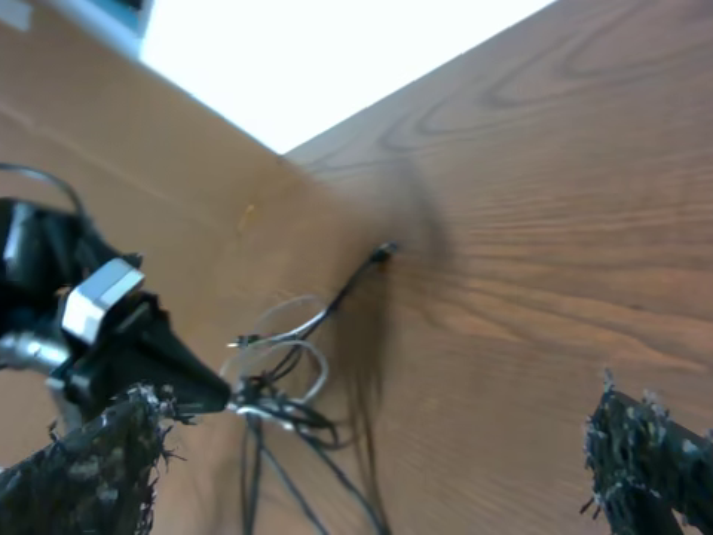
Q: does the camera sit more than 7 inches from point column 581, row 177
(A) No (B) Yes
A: B
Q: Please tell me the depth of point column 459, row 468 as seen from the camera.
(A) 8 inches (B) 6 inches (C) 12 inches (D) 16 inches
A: C
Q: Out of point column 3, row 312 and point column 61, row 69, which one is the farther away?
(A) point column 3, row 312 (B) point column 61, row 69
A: B
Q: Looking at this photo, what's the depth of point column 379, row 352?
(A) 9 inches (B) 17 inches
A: B
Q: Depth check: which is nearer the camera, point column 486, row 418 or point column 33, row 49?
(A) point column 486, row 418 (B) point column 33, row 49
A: A
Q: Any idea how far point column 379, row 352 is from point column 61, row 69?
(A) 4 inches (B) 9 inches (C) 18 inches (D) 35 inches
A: D
